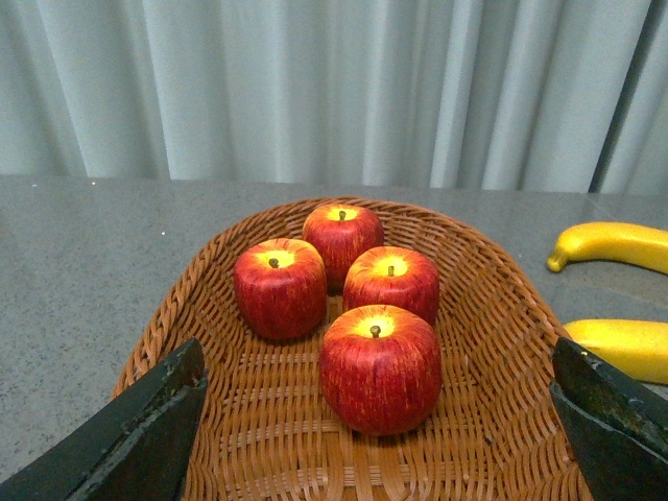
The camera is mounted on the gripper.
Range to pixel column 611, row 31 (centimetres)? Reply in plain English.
52.6 cm from the camera.

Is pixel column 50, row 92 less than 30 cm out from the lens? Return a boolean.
false

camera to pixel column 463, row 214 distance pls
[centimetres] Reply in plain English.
Its depth is about 55.8 cm.

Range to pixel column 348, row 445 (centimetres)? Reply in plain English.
I'd say 23.8 cm.

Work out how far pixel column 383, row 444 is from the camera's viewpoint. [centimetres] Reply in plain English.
23.9 cm, roughly.

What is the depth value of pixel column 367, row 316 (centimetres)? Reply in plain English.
Somewhere near 24.3 cm.

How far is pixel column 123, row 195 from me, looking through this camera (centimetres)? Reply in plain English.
Depth: 59.5 cm.

